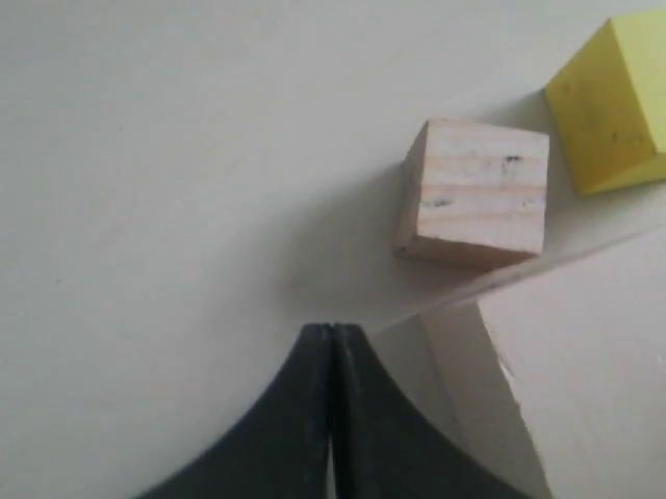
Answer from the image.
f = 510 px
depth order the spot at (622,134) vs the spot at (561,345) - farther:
The spot at (622,134).
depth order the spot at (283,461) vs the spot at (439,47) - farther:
The spot at (439,47).
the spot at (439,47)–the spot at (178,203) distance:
155 mm.
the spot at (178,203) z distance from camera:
241 mm.
